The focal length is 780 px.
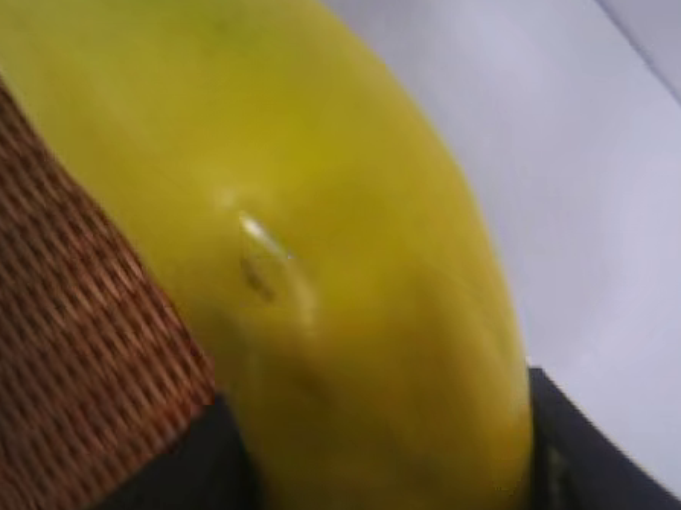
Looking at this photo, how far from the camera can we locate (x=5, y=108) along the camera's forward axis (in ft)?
1.00

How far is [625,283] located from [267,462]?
0.27 metres

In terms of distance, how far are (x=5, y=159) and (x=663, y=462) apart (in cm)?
28.7

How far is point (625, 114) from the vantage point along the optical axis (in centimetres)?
33.9

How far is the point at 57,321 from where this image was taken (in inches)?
11.77

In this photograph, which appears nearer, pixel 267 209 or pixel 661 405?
pixel 267 209

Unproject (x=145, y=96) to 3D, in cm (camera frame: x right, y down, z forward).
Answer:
(-2.1, -1.7, 8.4)

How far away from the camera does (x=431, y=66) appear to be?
0.34 m

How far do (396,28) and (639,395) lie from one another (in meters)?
0.19

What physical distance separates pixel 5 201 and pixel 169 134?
241mm

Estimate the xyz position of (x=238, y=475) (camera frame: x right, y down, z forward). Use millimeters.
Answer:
(-12, 25, 93)

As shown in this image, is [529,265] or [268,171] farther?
[529,265]

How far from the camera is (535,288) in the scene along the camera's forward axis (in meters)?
0.33

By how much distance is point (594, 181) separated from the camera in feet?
1.09

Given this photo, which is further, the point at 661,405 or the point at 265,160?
the point at 661,405

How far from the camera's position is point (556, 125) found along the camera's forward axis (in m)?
0.34

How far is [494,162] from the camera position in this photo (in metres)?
0.34

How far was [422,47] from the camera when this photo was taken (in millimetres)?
341

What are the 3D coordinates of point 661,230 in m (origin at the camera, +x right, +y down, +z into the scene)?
(0.140, -0.011, 0.333)

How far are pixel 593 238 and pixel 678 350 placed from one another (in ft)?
0.20
